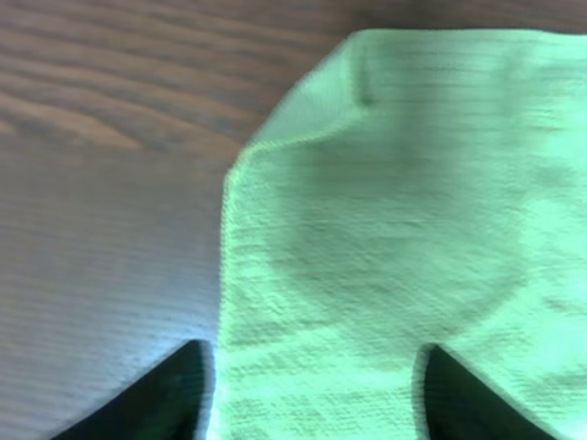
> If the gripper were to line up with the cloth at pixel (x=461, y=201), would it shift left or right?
right
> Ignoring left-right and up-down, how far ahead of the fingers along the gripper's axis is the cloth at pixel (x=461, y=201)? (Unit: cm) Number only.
10.6
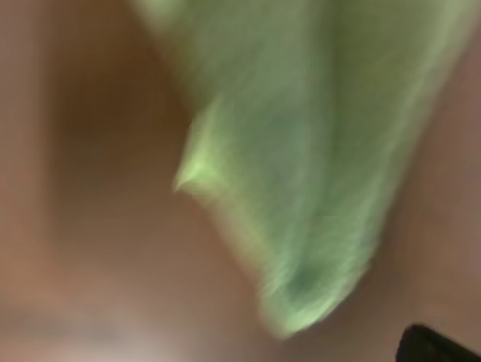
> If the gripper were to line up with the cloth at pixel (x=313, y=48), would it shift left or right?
right
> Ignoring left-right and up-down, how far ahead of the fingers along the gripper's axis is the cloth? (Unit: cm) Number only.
14.6
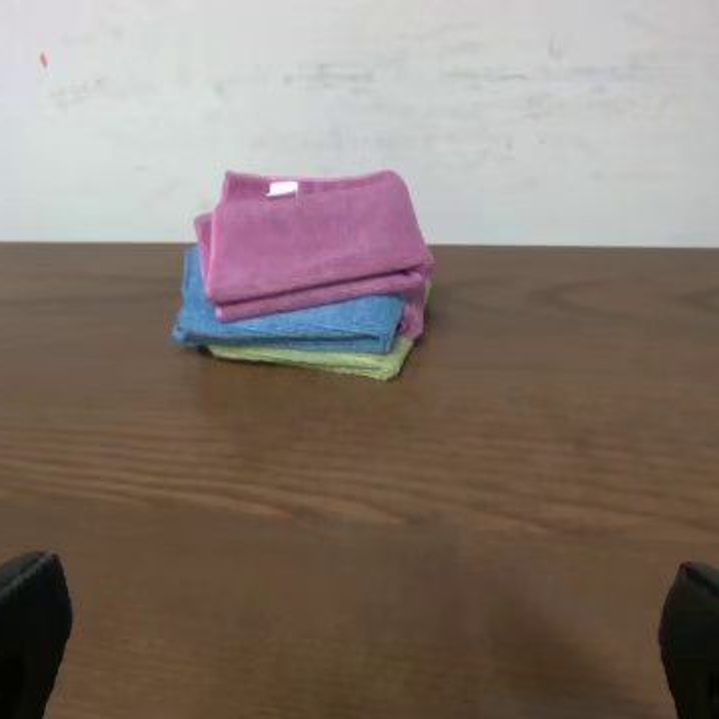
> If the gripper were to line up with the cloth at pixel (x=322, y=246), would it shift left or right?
left
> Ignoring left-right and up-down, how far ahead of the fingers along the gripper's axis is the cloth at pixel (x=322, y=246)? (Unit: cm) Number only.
33.5
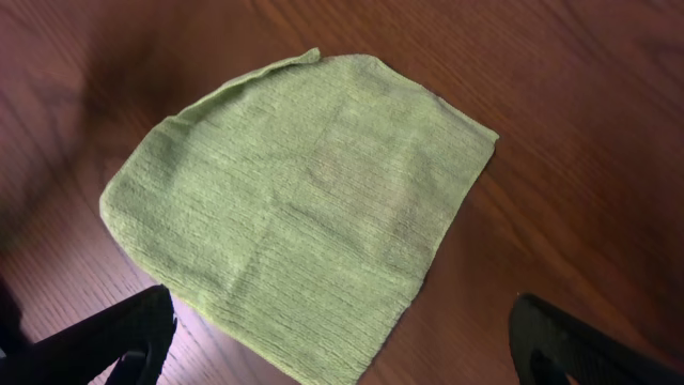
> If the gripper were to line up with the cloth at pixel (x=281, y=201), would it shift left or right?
left
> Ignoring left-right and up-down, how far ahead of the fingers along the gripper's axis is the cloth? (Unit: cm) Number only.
22.7
